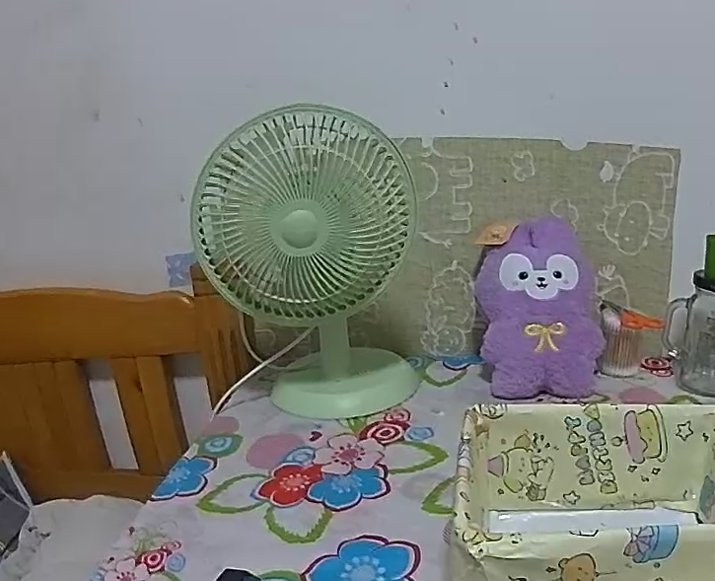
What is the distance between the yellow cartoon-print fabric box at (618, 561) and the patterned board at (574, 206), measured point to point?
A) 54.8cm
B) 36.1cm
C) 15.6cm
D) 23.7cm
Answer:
A)
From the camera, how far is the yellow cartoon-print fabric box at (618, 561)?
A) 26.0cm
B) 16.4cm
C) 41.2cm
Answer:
A)
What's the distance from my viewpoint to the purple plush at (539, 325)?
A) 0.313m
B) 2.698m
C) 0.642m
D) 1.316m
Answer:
C)
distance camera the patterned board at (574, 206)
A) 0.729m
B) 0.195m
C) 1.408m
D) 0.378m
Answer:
A)
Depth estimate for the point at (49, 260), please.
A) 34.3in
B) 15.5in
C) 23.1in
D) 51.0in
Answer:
A)
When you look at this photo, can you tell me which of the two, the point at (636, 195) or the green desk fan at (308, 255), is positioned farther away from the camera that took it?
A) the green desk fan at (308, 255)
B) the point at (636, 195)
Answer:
B)
